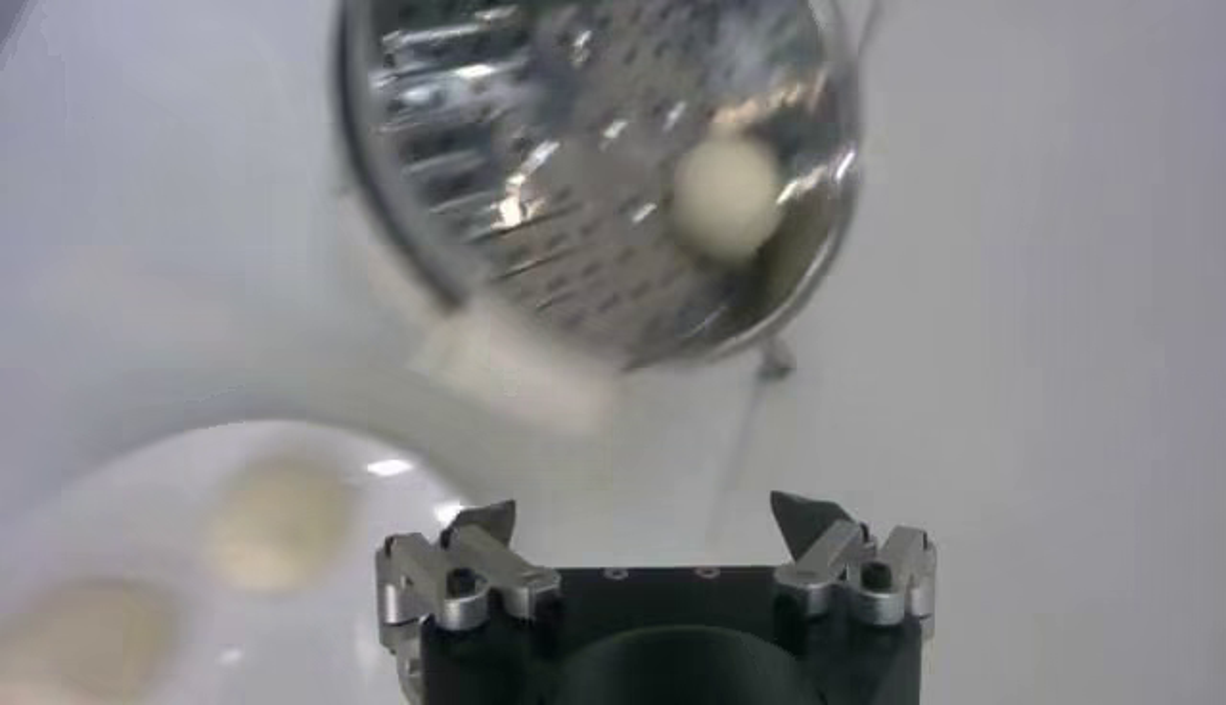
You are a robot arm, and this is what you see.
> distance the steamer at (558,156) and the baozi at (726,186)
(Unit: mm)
109 millimetres.
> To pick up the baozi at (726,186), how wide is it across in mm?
64 millimetres.
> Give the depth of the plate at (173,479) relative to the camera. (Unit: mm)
378 millimetres.
